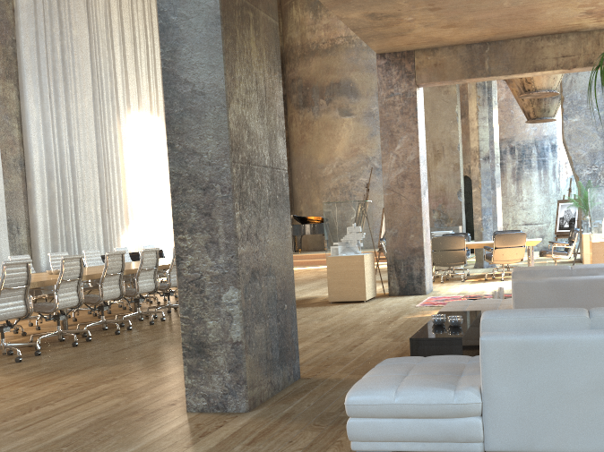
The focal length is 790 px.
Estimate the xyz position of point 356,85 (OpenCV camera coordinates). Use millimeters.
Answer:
(1826, -4652, 26550)

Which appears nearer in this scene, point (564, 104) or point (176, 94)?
point (176, 94)

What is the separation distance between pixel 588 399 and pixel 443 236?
10906 millimetres

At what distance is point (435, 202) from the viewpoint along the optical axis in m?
19.3

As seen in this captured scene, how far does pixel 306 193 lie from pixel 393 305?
1665 cm

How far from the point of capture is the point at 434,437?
12.4ft

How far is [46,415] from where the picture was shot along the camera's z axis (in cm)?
544

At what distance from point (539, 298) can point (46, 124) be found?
13.4 metres

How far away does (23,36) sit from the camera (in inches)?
669

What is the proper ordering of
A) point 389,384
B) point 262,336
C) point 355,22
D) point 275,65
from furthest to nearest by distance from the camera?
point 355,22 > point 275,65 > point 262,336 > point 389,384

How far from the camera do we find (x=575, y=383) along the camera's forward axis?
3582 mm

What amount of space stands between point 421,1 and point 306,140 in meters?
17.8

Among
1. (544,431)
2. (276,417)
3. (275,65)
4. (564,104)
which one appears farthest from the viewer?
(564,104)

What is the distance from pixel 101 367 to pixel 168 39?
11.3 ft

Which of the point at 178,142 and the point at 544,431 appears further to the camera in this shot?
the point at 178,142

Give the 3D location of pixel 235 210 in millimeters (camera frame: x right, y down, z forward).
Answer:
(-425, -94, 5130)

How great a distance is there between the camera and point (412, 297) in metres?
12.2

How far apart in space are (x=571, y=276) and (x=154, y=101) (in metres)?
17.1

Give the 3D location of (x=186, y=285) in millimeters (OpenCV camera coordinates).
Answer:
(-755, 399, 5236)

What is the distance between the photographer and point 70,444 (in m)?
4.62

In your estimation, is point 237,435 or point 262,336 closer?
point 237,435

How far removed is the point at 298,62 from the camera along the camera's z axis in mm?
27610

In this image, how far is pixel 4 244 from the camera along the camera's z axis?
52.2ft
